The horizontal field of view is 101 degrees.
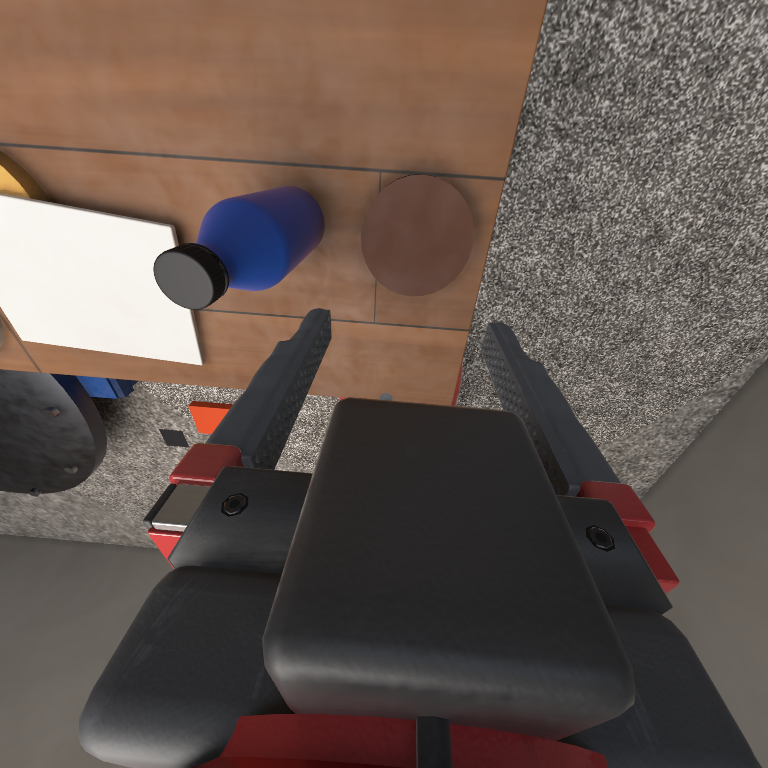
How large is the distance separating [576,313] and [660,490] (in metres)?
1.18

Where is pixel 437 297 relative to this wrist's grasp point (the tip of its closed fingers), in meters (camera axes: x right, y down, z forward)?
(0.043, -0.062, 0.159)

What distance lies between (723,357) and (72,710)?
3.61m

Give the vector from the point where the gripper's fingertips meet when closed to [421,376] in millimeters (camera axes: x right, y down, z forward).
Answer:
(34, 19, 218)

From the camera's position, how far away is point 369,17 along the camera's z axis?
214mm

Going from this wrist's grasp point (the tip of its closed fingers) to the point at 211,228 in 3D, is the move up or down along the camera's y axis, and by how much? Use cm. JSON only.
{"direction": "up", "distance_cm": 5.6}

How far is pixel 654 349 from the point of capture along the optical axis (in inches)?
47.46

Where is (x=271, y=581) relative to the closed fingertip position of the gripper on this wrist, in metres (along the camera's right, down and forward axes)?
(-0.030, 0.059, -0.118)

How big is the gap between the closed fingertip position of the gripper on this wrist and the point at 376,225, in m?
0.15

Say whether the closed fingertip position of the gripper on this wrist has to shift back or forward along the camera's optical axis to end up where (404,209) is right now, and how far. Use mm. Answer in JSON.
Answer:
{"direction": "forward", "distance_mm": 99}

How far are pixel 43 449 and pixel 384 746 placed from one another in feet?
6.15

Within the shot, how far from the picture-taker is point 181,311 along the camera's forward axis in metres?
0.34

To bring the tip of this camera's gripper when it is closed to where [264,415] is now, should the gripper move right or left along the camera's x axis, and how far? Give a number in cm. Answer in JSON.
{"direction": "left", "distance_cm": 4.8}

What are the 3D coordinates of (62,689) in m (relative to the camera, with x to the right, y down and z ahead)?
(-1.837, 1.745, 1.786)

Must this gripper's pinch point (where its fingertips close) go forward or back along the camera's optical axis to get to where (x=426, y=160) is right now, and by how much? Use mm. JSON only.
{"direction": "forward", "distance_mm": 93}

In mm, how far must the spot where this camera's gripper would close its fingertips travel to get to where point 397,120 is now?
195

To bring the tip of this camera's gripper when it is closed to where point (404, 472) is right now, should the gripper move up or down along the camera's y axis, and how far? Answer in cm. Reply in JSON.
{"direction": "down", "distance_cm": 4.0}

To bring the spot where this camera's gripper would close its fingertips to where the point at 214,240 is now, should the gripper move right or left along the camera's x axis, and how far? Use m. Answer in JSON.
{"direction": "left", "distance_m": 0.101}

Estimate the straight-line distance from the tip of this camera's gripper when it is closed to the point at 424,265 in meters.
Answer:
0.15

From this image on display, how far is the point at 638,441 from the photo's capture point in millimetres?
1484
